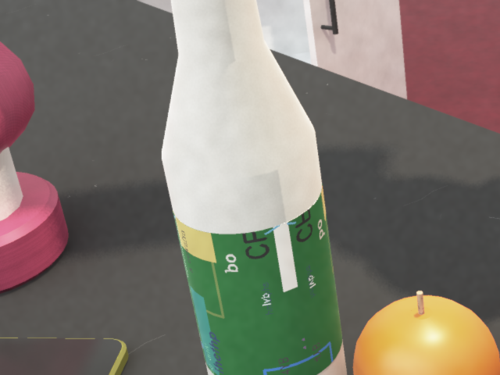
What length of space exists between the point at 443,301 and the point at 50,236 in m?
0.260

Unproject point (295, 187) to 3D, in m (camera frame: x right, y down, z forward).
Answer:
(0.017, 0.000, 0.377)

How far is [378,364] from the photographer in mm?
409

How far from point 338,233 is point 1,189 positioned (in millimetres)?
195

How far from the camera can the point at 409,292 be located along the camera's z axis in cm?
52.5

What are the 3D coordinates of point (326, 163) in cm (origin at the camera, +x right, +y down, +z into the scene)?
(5.0, -1.6, 66.3)

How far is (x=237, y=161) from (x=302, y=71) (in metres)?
0.449

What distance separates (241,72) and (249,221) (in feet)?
0.181

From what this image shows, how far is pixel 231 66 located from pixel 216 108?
0.053ft

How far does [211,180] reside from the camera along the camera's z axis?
0.369 m

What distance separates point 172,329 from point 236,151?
0.617ft

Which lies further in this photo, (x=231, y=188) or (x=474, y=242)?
(x=474, y=242)

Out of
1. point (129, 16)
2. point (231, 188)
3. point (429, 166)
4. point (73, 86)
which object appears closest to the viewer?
point (231, 188)

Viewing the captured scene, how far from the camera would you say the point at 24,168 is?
0.725 metres

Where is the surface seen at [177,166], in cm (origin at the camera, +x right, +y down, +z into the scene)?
(-2.7, -0.8, 37.7)

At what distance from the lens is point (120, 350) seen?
1.658 ft

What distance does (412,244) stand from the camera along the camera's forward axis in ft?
1.850

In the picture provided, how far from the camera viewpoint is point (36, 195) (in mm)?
607

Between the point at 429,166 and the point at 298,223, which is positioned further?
the point at 429,166

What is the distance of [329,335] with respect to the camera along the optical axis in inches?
16.40

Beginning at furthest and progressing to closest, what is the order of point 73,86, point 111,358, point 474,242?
point 73,86, point 474,242, point 111,358

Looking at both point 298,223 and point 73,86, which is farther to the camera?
point 73,86

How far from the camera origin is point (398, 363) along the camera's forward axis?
15.90 inches
